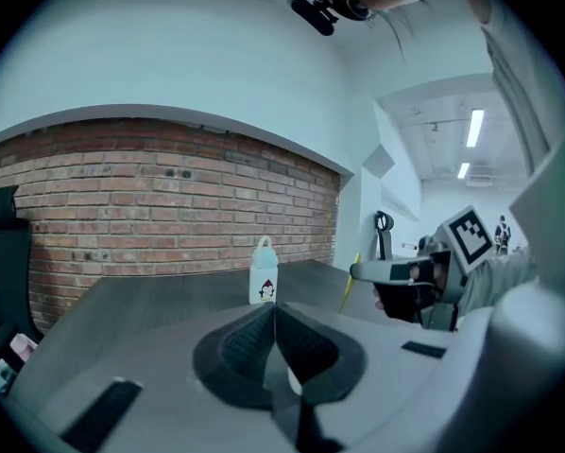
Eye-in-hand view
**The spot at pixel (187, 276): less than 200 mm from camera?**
No

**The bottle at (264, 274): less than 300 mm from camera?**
No

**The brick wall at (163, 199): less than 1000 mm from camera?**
Yes

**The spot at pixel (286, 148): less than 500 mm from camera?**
No

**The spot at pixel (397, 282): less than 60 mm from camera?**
No

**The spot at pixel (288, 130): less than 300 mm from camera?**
No

